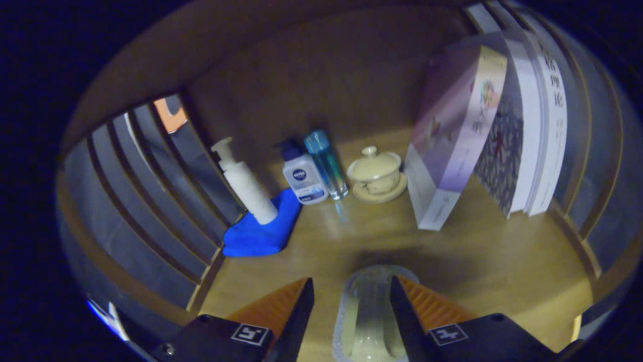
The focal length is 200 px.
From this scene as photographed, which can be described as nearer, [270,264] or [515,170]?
[515,170]

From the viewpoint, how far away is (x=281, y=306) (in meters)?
0.093

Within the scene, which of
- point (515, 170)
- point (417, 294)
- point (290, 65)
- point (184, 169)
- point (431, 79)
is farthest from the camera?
point (184, 169)

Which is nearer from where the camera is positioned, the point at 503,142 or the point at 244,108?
the point at 503,142

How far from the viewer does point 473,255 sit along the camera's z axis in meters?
0.154

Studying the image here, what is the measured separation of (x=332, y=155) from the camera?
32.3 cm

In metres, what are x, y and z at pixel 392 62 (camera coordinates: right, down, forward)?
(0.098, -0.216, 0.244)

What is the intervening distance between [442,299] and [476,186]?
24.8 cm

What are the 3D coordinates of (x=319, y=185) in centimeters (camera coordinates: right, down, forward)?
(-0.5, 0.9, 35.1)

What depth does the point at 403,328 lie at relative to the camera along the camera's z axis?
3.02 inches

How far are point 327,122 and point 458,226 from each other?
267 mm

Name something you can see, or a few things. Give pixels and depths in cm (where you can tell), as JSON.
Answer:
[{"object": "pale cream cup", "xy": [368, 323]}, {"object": "dark blue cap", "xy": [290, 150], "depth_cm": 32.5}, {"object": "blue cloth", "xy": [260, 236], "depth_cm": 30.6}, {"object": "wooden back panel", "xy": [323, 73], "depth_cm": 27.7}, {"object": "saucer", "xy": [382, 197], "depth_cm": 29.8}, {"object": "wooden countertop", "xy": [498, 253], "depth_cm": 13.8}]

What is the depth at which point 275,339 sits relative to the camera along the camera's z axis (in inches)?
2.31

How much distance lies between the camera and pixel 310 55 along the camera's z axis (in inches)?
10.32

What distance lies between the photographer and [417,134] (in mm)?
282

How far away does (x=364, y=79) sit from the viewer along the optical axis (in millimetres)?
271

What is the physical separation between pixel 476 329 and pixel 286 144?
13.34 inches

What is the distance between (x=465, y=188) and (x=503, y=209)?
7.9 centimetres
